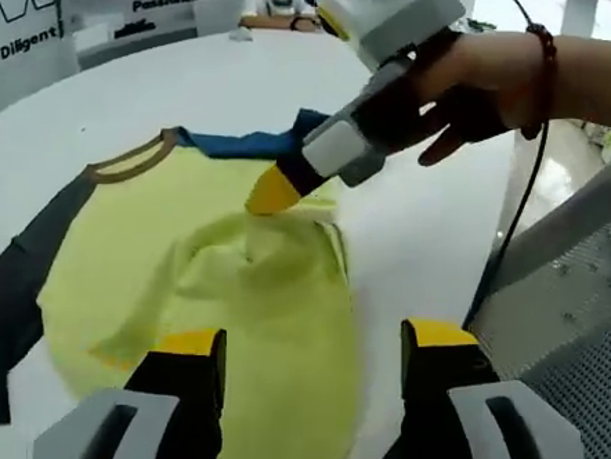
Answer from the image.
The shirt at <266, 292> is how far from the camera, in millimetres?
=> 216 mm
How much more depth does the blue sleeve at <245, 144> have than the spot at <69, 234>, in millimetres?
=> 116 mm
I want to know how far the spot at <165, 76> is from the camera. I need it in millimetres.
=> 575 mm
